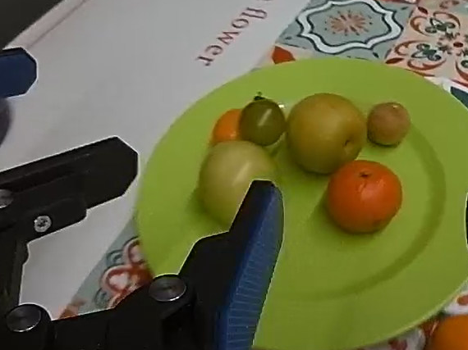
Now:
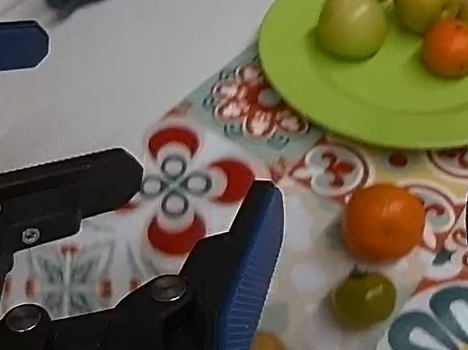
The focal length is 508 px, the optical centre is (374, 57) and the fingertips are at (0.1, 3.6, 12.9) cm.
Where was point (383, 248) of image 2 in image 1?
out of view
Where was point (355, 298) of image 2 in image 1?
out of view
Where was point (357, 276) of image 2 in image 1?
out of view
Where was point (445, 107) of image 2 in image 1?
[365, 278]
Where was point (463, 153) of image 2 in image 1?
[393, 338]
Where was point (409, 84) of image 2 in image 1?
[319, 247]
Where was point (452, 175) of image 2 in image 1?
out of view
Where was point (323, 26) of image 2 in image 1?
[203, 197]
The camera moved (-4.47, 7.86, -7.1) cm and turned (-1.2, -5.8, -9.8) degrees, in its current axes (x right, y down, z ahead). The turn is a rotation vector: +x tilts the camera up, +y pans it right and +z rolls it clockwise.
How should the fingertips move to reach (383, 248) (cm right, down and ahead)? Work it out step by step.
Match in image 1: out of view, so can't triangulate
Depth ≈ 22.8 cm
Right of the camera ≈ 0.4 cm
Down from the camera ≈ 9.1 cm
From the fingertips = (right, down, depth) - fingertips = (0.4, 9.1, 22.8) - (0.1, 3.6, 12.9) = (0.3, 5.5, 9.9) cm
Would closing now pinch that exact spot? no
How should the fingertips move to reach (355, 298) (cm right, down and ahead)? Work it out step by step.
Match in image 1: out of view, so can't triangulate
Depth ≈ 20.9 cm
Right of the camera ≈ -0.9 cm
Down from the camera ≈ 10.8 cm
From the fingertips = (right, down, depth) - fingertips = (-0.9, 10.8, 20.9) - (0.1, 3.6, 12.9) = (-1.0, 7.2, 8.0) cm
Would closing now pinch that exact spot? no
